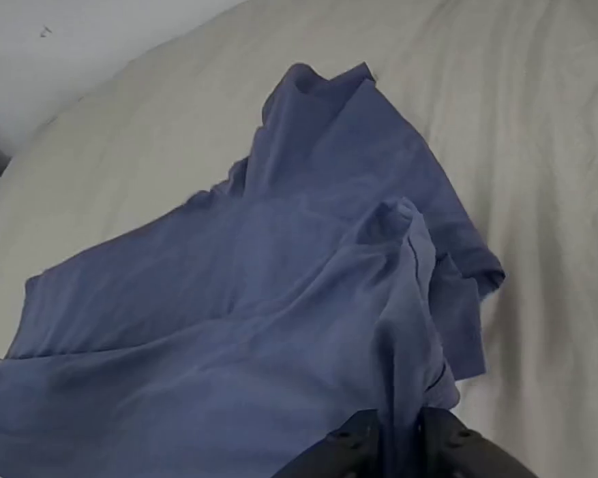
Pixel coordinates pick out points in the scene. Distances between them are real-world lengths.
distance from the spot at pixel <506, 184> to the spot at pixel <289, 184> is roughly 18.3 cm
The z-distance from the camera to the spot at pixel <573, 321> is 20.2 cm.
Between the spot at pixel <289, 184> and the spot at pixel <459, 33>, the one that comes first in depth is the spot at pixel <289, 184>.
Of the spot at pixel <506, 184> and the spot at pixel <440, 125>, the one farther from the camera is the spot at pixel <440, 125>.
The camera is separated from the spot at pixel <386, 143> by 31.4 cm.
In this image, the depth of the spot at pixel <575, 116> is roughly 27.1 cm.
The distance separating the spot at pixel <440, 125> and the spot at pixel <575, 116> is roughly 12.7 cm.
